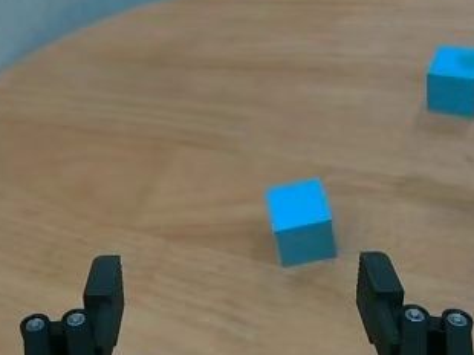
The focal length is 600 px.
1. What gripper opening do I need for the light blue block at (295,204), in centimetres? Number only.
2.9
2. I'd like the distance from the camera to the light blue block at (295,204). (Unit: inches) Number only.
12.2
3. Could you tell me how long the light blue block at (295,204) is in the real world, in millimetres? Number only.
41
